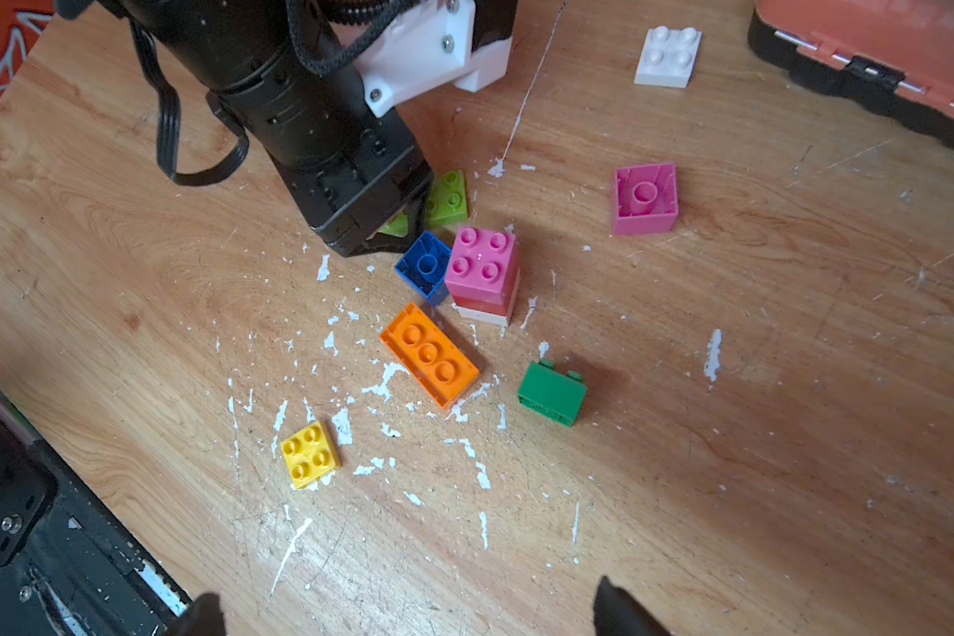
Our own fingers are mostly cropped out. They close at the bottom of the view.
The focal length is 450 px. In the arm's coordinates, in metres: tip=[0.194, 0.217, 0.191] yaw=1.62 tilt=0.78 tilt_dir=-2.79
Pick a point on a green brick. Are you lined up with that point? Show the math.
Green brick: pixel (552, 394)
Going straight down, the gripper lands at: (501, 537)
Gap right in the picture: about 0.033 m
Gap up in the picture: about 0.070 m
Picture right, in the arm's axes = (cos(yaw), sin(yaw)) = (cos(1.62), sin(1.62)) = (-0.049, 0.999)
Picture up, in the arm's axes = (-sin(yaw), cos(yaw)) = (-0.999, -0.049)
Move = gap right * picture right + gap up * picture up = 0.033 * (-0.049, 0.999) + 0.070 * (-0.999, -0.049) = (-0.072, 0.030) m
Target = tip + move = (0.194, 0.217) + (-0.072, 0.030) = (0.122, 0.247) m
Length of the move = sqrt((-0.072)^2 + 0.030^2) = 0.078 m
Lined up (within 0.02 m)? 0.078 >= 0.02, so no
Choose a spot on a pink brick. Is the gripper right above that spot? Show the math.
Pink brick: pixel (645, 196)
Going straight down, the gripper lands at: (501, 537)
Gap right in the picture: about 0.094 m
Gap up in the picture: about 0.184 m
Picture right, in the arm's axes = (cos(yaw), sin(yaw)) = (cos(1.62), sin(1.62)) = (-0.049, 0.999)
Picture up, in the arm's axes = (-sin(yaw), cos(yaw)) = (-0.999, -0.049)
Move = gap right * picture right + gap up * picture up = 0.094 * (-0.049, 0.999) + 0.184 * (-0.999, -0.049) = (-0.188, 0.085) m
Target = tip + move = (0.194, 0.217) + (-0.188, 0.085) = (0.006, 0.302) m
Length of the move = sqrt((-0.188)^2 + 0.085^2) = 0.206 m
Lined up (within 0.02 m)? 0.206 >= 0.02, so no
